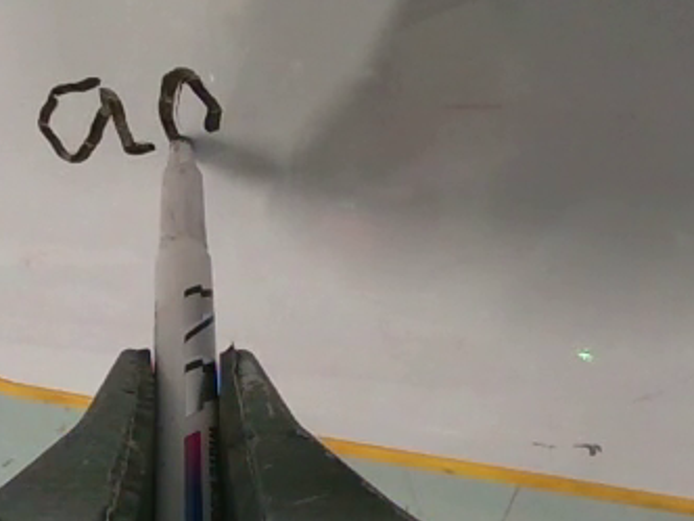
Question: Estimate the real-world distance between point x=287, y=245 and point x=174, y=185. Use centimetres.
Answer: around 3.3 centimetres

Question: Depth reading at point x=32, y=80? Use centimetres.
Answer: around 17.0 centimetres

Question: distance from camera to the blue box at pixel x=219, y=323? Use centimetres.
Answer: The camera can't see the blue box from here.

Question: Locate the marker with one point.
Answer: x=180, y=241

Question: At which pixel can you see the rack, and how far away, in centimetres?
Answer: I can't tell, because I don't see any rack.

